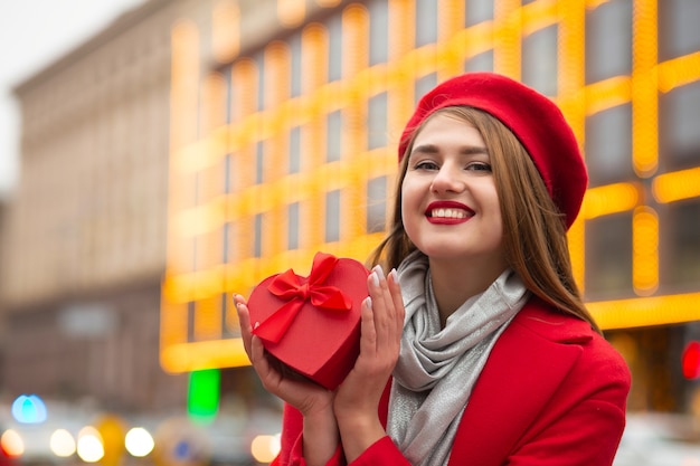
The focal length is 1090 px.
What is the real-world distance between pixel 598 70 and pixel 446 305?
24.9m

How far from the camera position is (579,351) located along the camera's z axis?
7.26ft

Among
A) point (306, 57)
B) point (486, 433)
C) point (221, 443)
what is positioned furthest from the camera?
point (306, 57)

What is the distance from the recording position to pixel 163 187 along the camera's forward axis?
55.9 metres

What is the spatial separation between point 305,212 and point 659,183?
1692 cm

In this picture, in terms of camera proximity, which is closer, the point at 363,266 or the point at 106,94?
the point at 363,266

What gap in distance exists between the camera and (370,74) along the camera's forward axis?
1435 inches

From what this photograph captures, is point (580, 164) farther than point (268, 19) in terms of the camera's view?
No

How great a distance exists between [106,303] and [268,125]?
22625 millimetres

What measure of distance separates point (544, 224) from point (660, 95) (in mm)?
23501

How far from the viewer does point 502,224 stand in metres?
2.32

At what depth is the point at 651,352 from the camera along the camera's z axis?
25.4m

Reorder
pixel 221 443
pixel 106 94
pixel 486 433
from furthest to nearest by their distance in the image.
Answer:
pixel 106 94, pixel 221 443, pixel 486 433

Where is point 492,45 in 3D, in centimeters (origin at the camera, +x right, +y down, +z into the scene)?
(392, -517, 2986)

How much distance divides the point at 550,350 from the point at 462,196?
371 mm

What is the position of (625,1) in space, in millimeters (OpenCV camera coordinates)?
(6528, -5482, 25719)

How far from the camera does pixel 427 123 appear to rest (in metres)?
2.42

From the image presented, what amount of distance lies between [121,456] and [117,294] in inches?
1810

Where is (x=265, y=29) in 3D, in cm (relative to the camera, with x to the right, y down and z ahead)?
(-340, -819, 4369)

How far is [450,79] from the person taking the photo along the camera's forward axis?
249 cm

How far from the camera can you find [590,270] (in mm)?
26453

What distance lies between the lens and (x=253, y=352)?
7.25ft

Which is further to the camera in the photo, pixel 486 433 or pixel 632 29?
pixel 632 29
